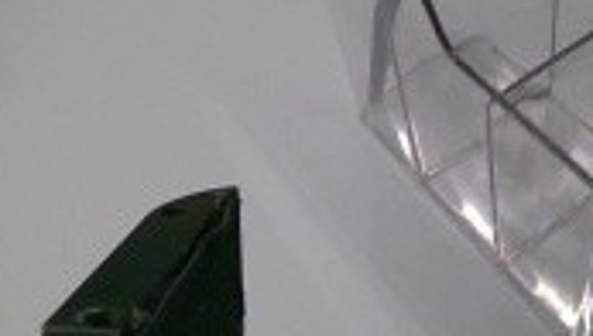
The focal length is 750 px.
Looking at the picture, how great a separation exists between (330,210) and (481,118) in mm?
94

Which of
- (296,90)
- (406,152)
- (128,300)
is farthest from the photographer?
(296,90)

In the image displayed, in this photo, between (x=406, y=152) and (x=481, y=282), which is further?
(x=406, y=152)

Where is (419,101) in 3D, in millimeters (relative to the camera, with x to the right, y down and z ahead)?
(35, -19, 204)

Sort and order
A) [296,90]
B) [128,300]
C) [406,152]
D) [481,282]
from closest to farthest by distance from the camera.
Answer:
[128,300] → [481,282] → [406,152] → [296,90]

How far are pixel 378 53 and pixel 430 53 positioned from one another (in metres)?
0.038

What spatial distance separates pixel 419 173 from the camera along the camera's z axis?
248 millimetres

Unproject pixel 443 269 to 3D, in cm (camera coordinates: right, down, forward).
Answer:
(4.7, 3.2, 23.1)

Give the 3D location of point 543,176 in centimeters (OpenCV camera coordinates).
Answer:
(5.4, 0.2, 15.8)

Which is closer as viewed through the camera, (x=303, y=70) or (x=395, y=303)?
(x=395, y=303)

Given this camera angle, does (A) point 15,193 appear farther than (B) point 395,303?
Yes

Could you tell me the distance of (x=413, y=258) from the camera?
0.236 m

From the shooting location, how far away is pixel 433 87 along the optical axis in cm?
18.9

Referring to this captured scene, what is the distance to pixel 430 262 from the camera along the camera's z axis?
0.234 meters

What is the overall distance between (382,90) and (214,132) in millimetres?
83

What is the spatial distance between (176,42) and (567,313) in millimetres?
201

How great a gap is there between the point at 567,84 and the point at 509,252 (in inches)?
2.14

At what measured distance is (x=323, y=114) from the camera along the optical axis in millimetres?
281

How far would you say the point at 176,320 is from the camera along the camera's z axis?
0.078 meters

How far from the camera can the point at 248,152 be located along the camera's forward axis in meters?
0.280

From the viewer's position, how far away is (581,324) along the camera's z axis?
192mm

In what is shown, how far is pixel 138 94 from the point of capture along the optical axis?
31.3 cm

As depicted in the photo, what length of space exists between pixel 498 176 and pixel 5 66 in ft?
0.797
